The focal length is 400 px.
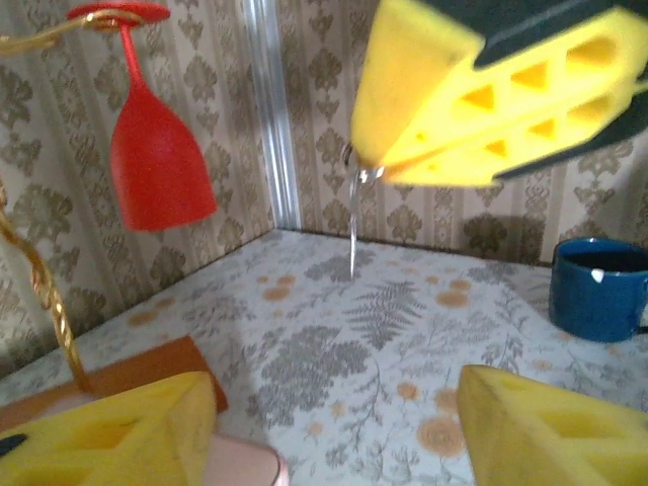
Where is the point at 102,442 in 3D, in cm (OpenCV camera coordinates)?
(-4.2, 3.8, 7.4)

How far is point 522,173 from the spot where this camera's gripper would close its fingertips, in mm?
76

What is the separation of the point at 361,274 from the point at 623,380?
331 millimetres

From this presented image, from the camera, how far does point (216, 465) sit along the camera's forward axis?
21.2cm

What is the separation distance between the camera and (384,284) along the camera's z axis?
560mm

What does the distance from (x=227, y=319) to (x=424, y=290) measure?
265mm

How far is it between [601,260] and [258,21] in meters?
0.65

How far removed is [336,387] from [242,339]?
141mm

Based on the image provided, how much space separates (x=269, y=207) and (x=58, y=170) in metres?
0.41

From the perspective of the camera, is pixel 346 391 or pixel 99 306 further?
pixel 99 306

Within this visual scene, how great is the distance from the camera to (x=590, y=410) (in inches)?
2.72

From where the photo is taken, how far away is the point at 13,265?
1.464 feet

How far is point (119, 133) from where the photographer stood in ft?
1.04

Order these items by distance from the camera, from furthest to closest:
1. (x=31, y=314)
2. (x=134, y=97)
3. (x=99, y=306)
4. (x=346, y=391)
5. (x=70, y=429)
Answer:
(x=99, y=306) → (x=31, y=314) → (x=346, y=391) → (x=134, y=97) → (x=70, y=429)

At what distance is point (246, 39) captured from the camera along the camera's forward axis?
704 mm

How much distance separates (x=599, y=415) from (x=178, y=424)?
0.249 feet

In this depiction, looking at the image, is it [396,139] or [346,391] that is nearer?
[396,139]

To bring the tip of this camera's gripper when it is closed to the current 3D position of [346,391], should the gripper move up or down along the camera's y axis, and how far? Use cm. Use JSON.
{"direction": "down", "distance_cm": 10.6}

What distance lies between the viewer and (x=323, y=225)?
823 mm

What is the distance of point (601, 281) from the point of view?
371mm

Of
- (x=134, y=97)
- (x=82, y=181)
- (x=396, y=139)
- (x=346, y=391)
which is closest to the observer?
(x=396, y=139)

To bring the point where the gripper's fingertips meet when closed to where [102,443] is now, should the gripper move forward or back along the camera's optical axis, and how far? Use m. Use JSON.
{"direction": "back", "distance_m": 0.020}

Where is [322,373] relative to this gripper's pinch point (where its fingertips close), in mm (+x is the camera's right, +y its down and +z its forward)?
(-7, 97, 307)

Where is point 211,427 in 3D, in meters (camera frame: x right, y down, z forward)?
(-0.028, 0.044, 0.094)

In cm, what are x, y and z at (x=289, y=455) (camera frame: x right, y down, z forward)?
(-3.1, 16.9, 31.4)

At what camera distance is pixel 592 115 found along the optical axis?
92 mm
